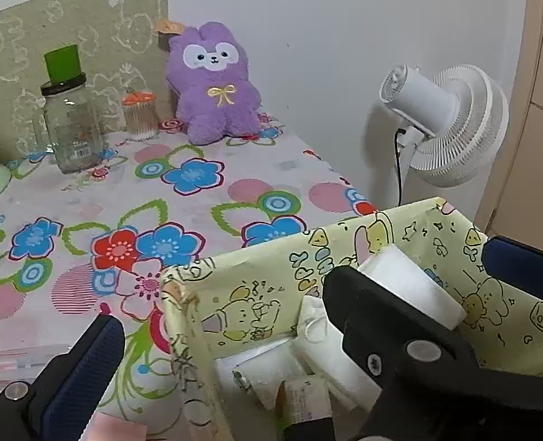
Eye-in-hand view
What's the camera depth reading for the spot at (403, 324)? In millimetres, please. Approximately 70 mm.
What's the camera depth reading for the spot at (386, 94)? In millimetres, please. Approximately 645 mm.
What's the camera depth reading for the spot at (523, 205)? In millimetres, please. Approximately 963 mm.
What's the camera depth reading for the spot at (76, 397)? In millimetres, please. Approximately 73 mm.
